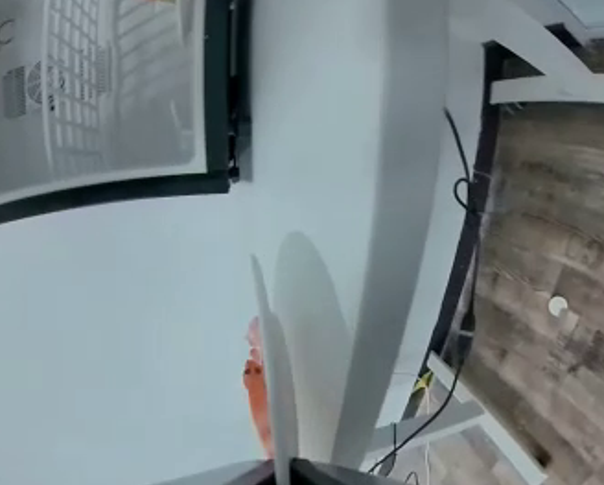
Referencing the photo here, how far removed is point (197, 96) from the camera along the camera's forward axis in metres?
0.261

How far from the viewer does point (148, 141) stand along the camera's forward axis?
256mm

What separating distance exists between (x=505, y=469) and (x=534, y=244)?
671 millimetres

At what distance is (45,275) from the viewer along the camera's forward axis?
1.779 feet

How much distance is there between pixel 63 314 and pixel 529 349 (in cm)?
127.1

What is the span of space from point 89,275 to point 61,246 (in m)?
0.097

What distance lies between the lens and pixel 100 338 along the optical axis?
62.0 cm

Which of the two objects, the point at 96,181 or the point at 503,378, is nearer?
the point at 96,181

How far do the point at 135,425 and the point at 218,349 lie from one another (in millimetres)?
450

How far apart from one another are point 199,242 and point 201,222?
0.157ft

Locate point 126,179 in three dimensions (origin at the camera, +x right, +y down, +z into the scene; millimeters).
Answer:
(-170, -70, 256)

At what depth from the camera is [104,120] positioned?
239 millimetres

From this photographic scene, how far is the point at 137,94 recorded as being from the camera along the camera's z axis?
0.800 feet

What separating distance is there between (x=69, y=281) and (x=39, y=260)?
0.296ft

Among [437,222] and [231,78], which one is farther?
[437,222]

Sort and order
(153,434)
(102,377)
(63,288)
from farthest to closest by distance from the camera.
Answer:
(153,434) > (102,377) > (63,288)

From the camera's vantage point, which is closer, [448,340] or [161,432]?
[161,432]

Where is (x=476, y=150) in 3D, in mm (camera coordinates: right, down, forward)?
(503, -294, 775)

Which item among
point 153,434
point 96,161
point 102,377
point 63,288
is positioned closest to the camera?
point 96,161

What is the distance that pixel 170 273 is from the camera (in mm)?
636

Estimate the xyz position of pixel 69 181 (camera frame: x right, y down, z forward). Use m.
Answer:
(-0.229, -0.076, 0.240)

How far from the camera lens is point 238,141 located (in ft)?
1.005

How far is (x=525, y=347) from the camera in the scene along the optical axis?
24.71 inches
